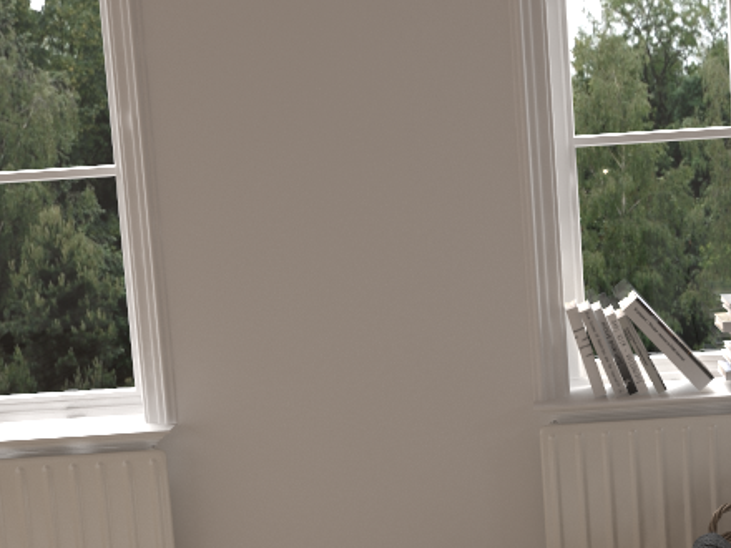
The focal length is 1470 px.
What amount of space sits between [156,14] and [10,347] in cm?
102

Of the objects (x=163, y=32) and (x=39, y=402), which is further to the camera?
(x=39, y=402)

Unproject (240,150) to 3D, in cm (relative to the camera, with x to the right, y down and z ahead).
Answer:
(-31, -31, 380)

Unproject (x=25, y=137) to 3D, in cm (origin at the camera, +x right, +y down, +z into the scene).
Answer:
(-90, -37, 407)

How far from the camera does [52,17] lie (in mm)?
4025

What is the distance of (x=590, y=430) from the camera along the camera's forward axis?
370 cm

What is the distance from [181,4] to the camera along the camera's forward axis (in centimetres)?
377

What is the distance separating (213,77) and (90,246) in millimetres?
625

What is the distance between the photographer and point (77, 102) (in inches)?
159

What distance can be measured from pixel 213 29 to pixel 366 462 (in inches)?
46.2

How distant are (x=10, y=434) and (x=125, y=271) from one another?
516 millimetres

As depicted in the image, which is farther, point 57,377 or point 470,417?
point 57,377

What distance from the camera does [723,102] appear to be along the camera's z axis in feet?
12.7

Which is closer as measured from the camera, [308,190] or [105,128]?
[308,190]

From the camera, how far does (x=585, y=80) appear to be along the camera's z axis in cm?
389

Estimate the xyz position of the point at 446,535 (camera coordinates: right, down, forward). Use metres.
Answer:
(0.21, 0.68, 3.85)

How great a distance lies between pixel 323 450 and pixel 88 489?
60cm

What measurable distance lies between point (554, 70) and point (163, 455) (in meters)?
1.42

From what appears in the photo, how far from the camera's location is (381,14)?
3726mm

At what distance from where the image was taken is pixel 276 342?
384cm

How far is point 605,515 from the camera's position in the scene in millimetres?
3720
